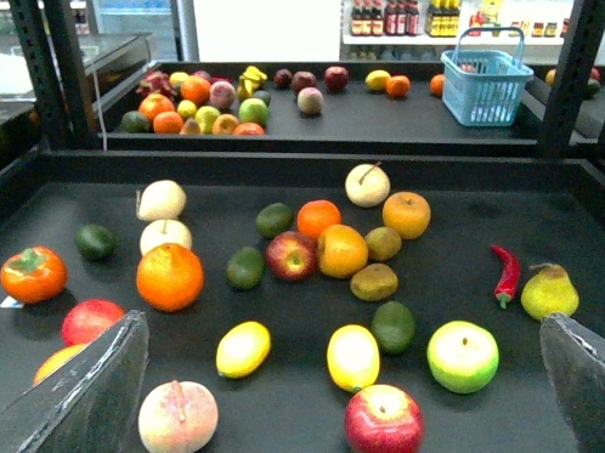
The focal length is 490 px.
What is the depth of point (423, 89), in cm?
168.8
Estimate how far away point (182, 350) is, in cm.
65.4
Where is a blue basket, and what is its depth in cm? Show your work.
Position in the image: (486, 83)
Endpoints: (445, 76), (532, 76)
Size in pixels = 532 - 445 = 87 px
Physical size ≈ 24.8 cm
Distance from the camera = focal length * physical size / size in pixels = 490 * 24.8 / 87 = 139.7 cm
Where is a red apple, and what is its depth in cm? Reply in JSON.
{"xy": [384, 426], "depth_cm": 48.6}
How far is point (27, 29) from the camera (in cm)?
93.0
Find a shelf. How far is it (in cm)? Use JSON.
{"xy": [458, 228], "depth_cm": 91.8}
